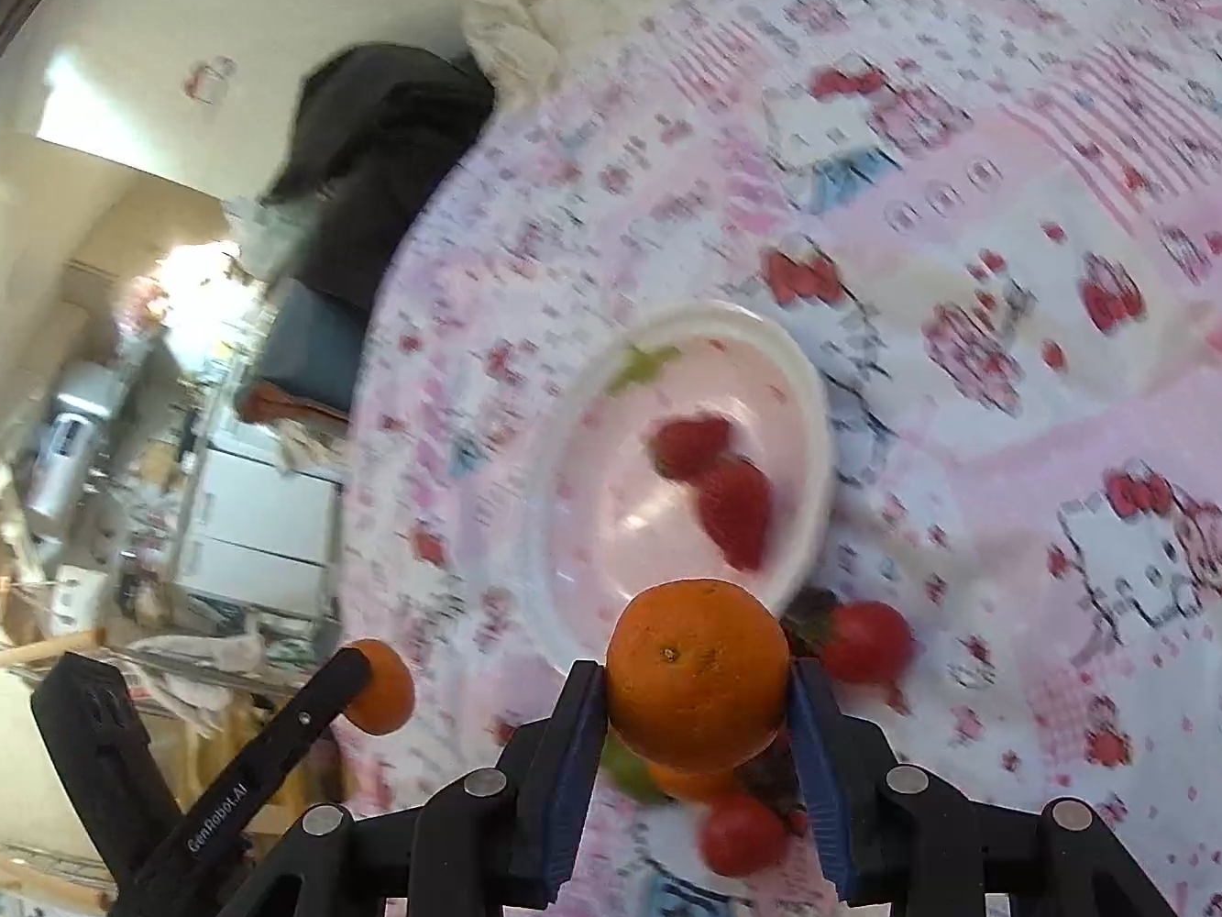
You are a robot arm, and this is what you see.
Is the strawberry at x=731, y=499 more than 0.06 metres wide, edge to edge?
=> no
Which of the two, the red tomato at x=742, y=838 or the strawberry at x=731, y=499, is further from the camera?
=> strawberry
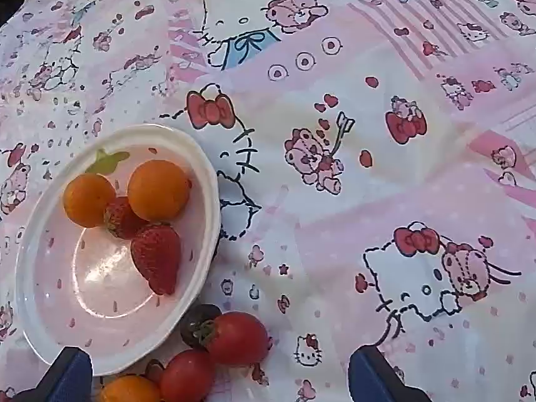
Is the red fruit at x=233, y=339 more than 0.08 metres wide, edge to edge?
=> no
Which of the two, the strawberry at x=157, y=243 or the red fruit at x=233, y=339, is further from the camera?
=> strawberry
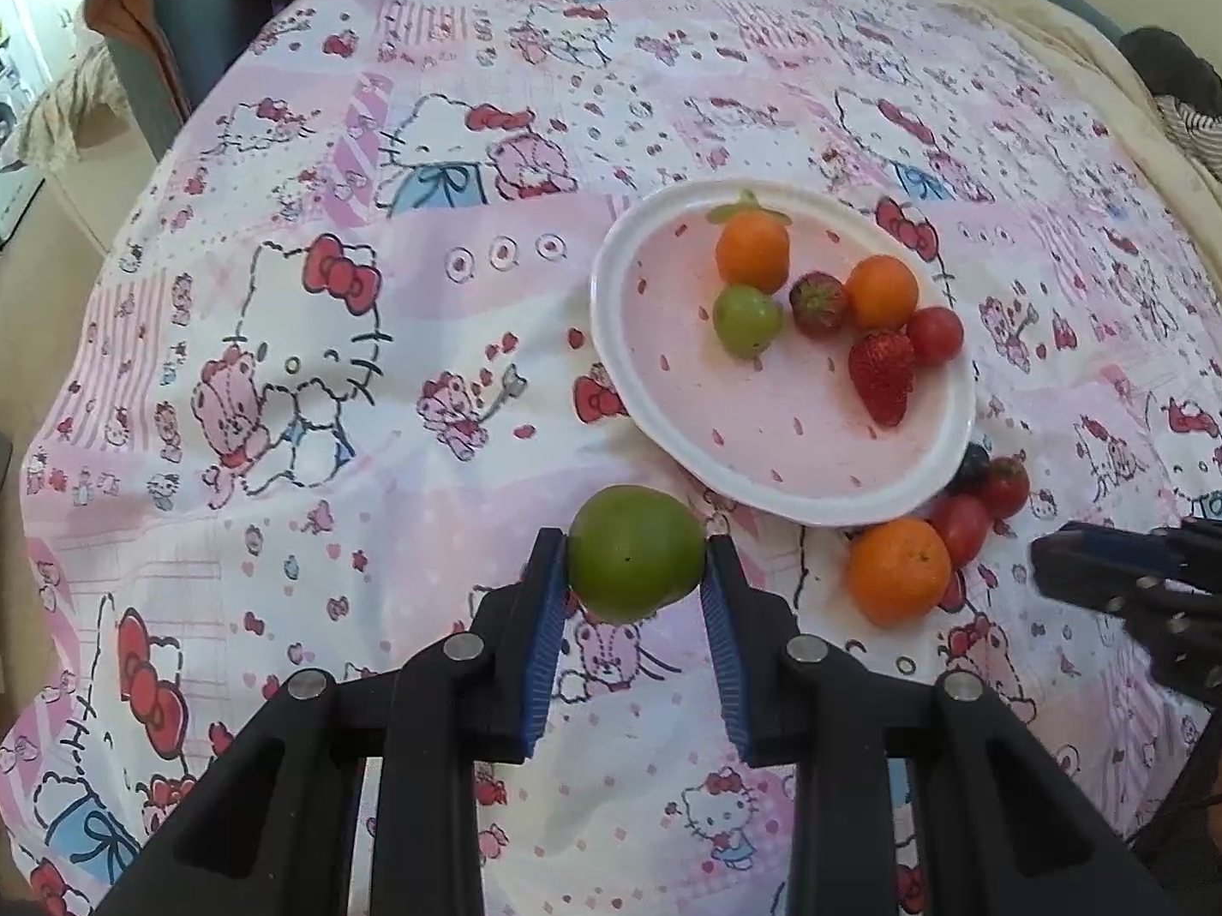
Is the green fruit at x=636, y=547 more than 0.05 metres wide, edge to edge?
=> no
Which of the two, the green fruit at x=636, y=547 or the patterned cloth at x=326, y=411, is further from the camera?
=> patterned cloth
